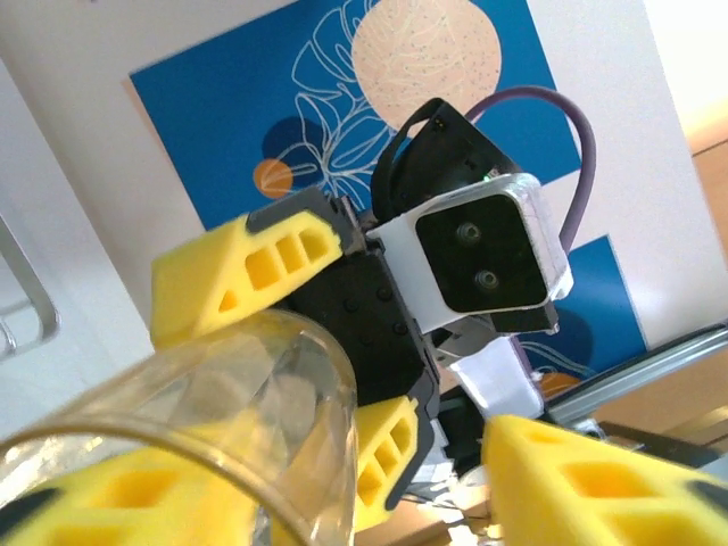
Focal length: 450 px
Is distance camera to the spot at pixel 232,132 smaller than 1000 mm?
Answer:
Yes
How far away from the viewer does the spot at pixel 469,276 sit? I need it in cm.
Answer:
17.0
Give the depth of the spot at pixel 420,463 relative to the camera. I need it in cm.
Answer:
17.0
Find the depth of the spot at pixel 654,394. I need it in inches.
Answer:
37.6
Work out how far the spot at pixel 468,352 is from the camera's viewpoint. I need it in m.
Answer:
0.303
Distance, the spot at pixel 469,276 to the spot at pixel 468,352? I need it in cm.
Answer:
14.6
